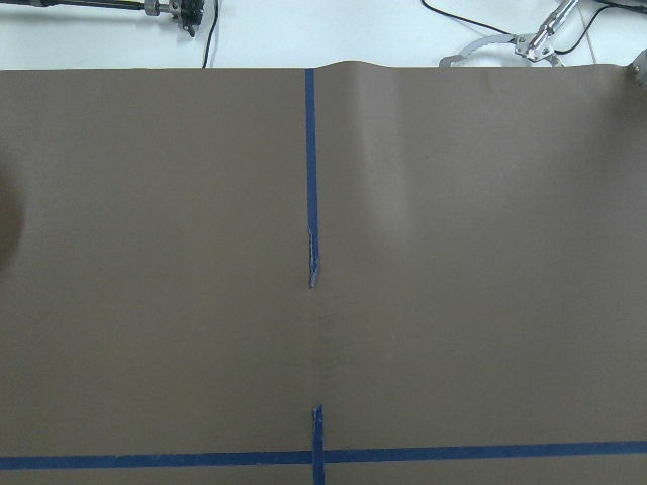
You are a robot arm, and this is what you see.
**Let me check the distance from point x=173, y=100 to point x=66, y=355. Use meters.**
0.278

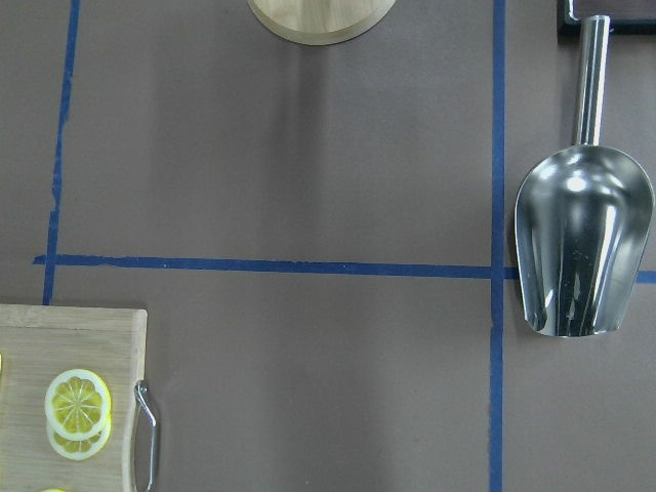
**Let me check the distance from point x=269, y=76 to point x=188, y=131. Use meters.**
0.090

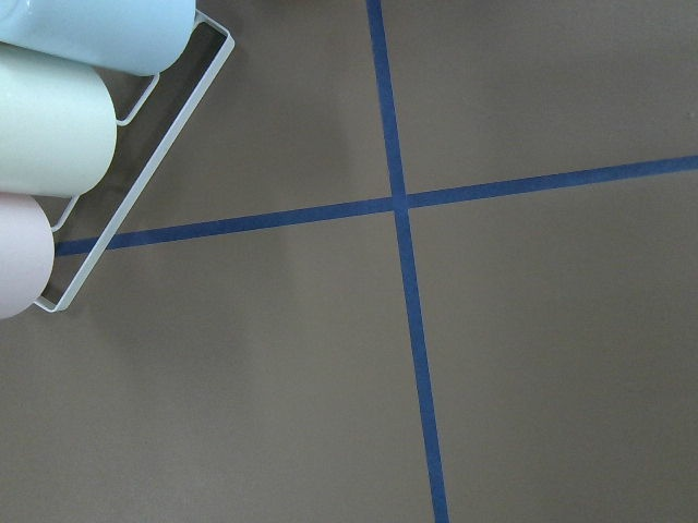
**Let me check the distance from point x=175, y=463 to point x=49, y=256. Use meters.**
0.177

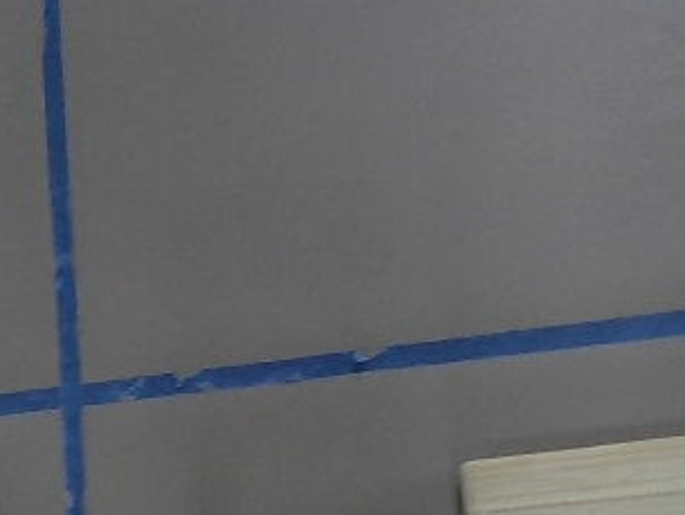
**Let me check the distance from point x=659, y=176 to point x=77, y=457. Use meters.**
0.269

